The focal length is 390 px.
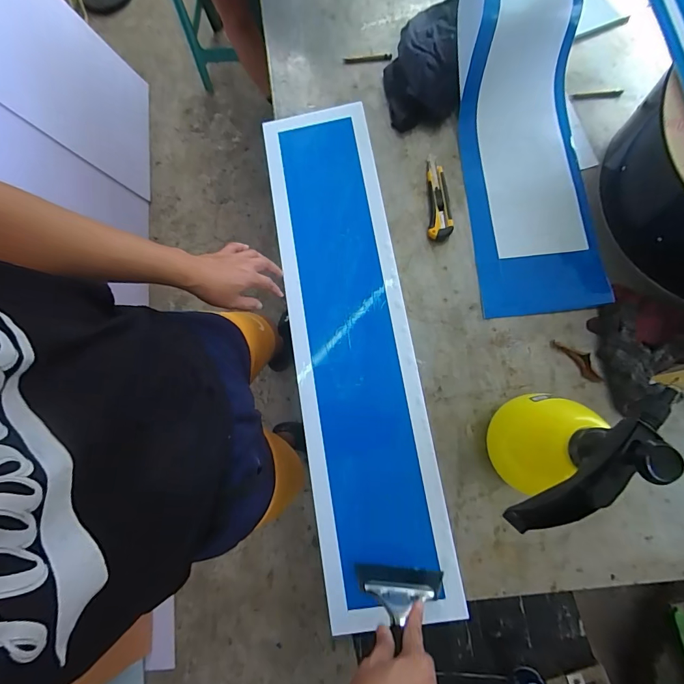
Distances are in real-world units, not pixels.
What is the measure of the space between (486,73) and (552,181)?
0.227 meters

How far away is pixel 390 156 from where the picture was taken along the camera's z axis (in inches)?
29.11

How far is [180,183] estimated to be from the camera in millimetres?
1602

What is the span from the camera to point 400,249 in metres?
0.689

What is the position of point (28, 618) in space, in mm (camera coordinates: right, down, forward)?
(-161, 142, 199)

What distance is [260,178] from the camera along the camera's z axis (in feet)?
5.346

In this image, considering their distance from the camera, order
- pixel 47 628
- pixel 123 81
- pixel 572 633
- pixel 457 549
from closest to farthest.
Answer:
pixel 47 628 < pixel 457 549 < pixel 572 633 < pixel 123 81

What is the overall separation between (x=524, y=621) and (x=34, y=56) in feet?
7.191

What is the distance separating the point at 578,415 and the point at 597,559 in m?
0.274

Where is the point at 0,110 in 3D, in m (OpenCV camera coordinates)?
(-0.954, -0.648, 1.086)

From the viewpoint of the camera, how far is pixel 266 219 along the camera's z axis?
1573mm

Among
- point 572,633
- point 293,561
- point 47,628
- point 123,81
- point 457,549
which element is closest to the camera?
point 47,628

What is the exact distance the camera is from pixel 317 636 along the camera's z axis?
1.201m

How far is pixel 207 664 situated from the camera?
4.024 ft

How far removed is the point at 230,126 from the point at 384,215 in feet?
4.141

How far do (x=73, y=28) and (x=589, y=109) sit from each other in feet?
5.627

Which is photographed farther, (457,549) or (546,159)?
(546,159)

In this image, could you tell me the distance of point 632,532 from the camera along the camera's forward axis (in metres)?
0.559

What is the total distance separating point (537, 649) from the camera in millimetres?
681

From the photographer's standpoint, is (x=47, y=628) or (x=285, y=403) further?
(x=285, y=403)

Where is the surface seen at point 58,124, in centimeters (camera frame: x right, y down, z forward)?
(-104.3, -80.1, 143.0)

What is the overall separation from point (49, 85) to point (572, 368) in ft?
6.287

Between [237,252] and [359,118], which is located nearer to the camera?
[237,252]
